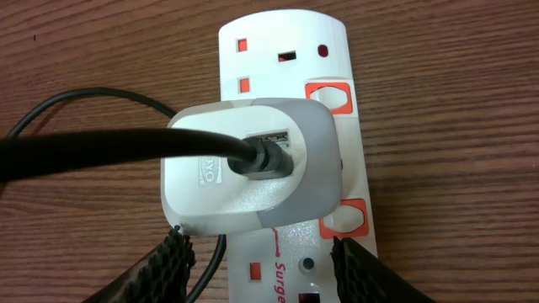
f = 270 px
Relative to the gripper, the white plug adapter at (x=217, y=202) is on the left.
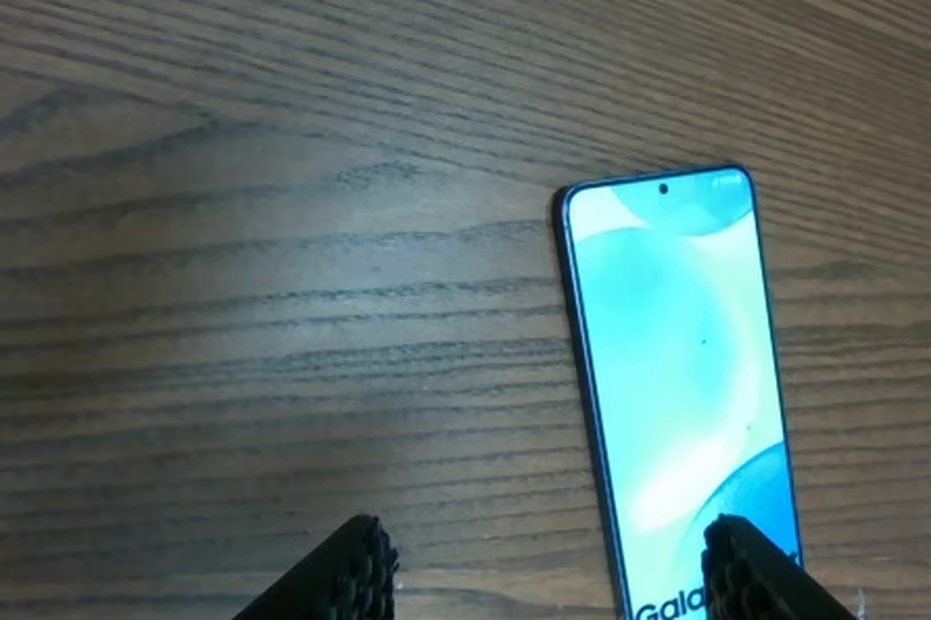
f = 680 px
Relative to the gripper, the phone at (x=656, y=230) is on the right.
